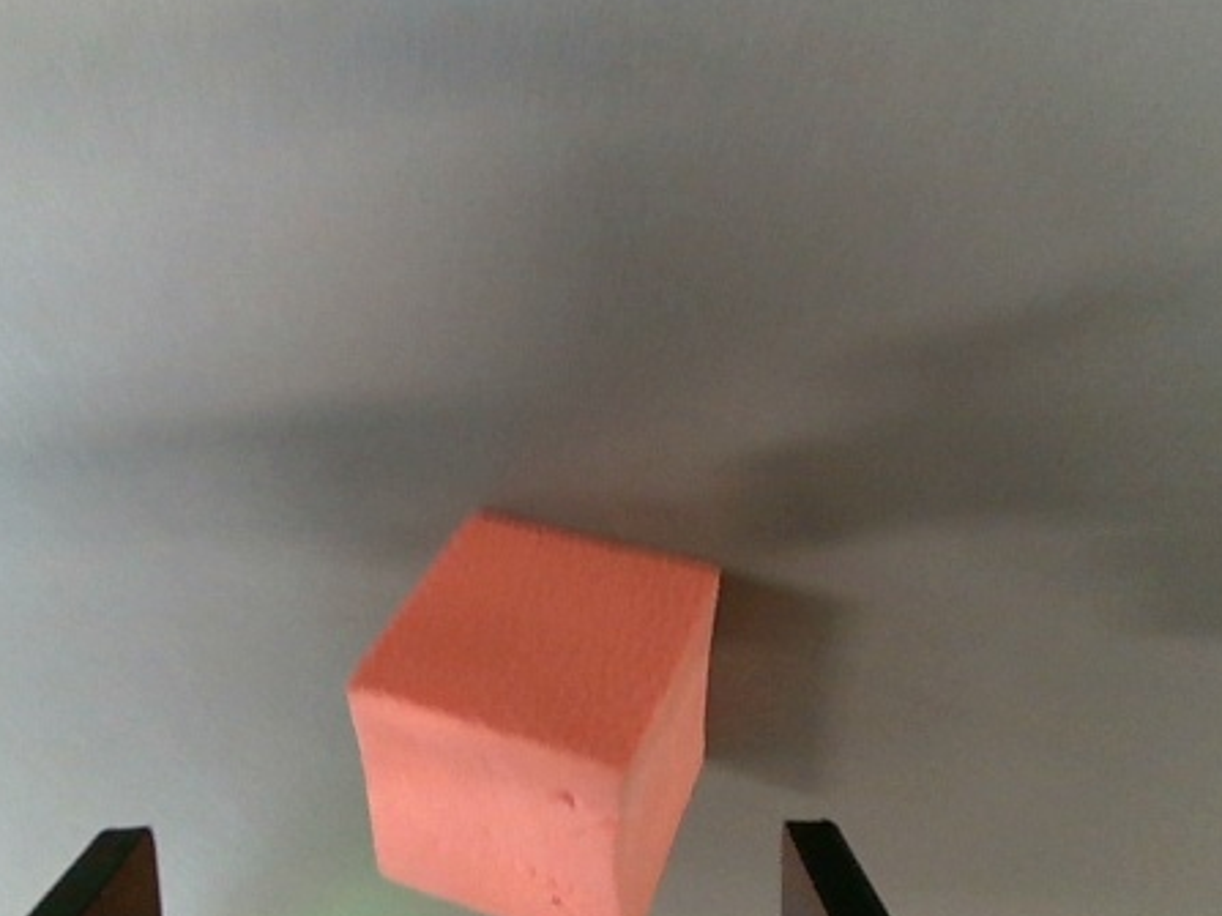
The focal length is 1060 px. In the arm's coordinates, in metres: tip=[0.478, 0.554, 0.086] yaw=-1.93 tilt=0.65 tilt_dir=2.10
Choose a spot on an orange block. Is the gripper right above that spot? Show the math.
Orange block: at (537, 728)
Going straight down, the gripper lands at: (669, 515)
Gap right in the image ~ -0.003 m
Gap up in the image ~ -0.009 m
Image right, in the arm's axes = (cos(yaw), sin(yaw)) = (cos(-1.93), sin(-1.93)) = (-0.352, -0.936)
Image up, in the arm's axes = (-sin(yaw), cos(yaw)) = (0.936, -0.352)
Move = gap right * image right + gap up * image up = -0.003 * (-0.352, -0.936) + (-0.009) * (0.936, -0.352) = (-0.007, 0.006) m
Target = tip + move = (0.478, 0.554) + (-0.007, 0.006) = (0.471, 0.560) m
Distance to move = sqrt((-0.007)**2 + 0.006**2) = 0.009 m
Lined up (within 0.02 m)? 0.009 < 0.02, so yes
